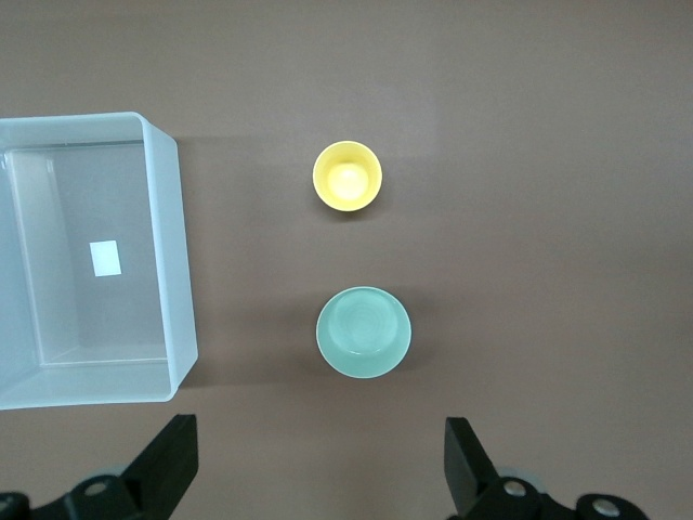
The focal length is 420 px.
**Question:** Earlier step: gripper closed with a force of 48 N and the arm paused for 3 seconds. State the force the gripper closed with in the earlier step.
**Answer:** The gripper closed with a force of 48 N.

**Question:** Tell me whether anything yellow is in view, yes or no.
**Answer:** Yes, there is something yellow in view.

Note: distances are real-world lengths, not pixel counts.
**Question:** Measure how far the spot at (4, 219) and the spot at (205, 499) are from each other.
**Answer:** roughly 47.1 centimetres

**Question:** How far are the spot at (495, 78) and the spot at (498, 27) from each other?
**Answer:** roughly 6.1 centimetres

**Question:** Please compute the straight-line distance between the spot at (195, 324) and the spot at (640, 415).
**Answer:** roughly 63.7 centimetres

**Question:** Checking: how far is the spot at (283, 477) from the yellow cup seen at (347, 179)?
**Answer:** roughly 43.2 centimetres

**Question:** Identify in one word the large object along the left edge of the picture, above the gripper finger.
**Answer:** Bin

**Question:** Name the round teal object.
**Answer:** A shallow bowl

